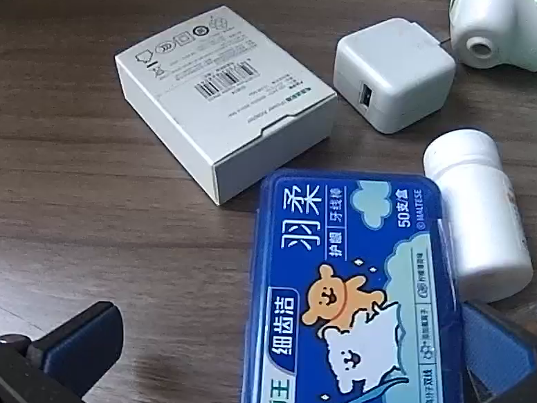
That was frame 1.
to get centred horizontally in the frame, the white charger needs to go left.
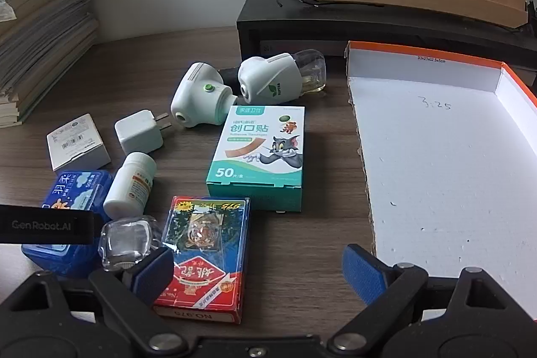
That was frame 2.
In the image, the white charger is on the left.
